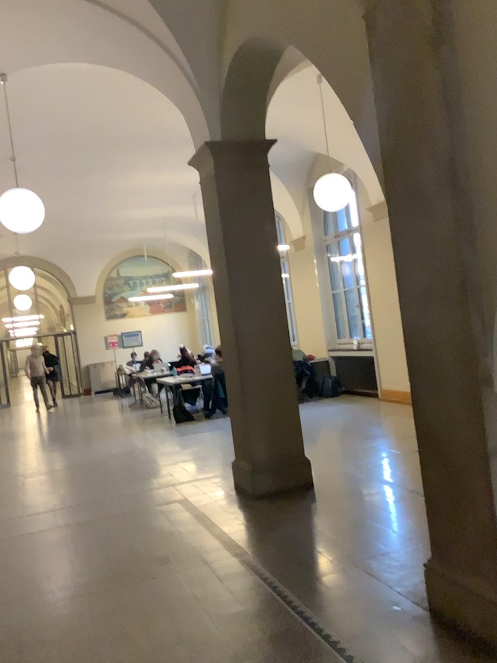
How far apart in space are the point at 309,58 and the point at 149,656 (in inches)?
140

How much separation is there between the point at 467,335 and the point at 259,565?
2146 millimetres

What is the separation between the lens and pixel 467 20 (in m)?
2.79

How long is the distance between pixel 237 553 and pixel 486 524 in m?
2.01

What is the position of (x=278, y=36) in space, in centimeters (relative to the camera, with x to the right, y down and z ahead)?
(21, -206, 466)

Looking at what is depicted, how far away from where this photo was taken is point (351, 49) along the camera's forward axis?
12.2 ft

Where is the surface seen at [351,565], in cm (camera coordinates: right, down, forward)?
(63, 144, 411)

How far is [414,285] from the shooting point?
127 inches

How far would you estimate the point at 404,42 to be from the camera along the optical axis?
10.0 feet

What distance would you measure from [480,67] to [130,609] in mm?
3338

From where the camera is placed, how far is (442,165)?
296cm

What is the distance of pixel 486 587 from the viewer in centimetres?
297

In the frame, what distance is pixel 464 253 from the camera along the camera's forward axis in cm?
292

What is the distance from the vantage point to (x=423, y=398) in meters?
3.26

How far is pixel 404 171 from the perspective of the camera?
10.5ft

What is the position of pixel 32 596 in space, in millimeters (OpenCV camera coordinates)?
(-1369, 1688, 4259)

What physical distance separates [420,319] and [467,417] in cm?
50
